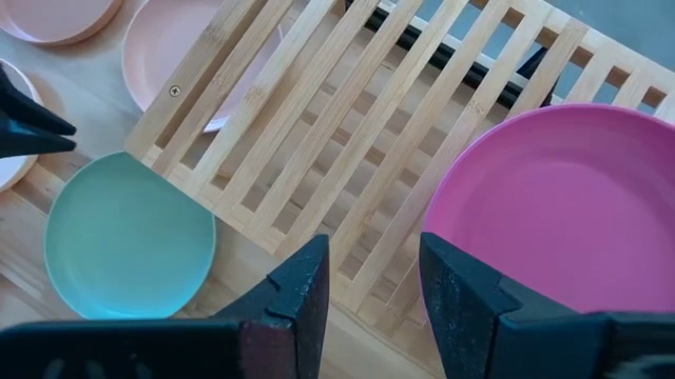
In terms of distance from the viewer, the pink plate @ [554, 200] is, compared with the mint green plate @ [130, 238], closer.
Horizontal centring requires the mint green plate @ [130, 238] to move toward the right.
The pink plate @ [554, 200], when compared with the mint green plate @ [130, 238] in the photo, sits on the right.
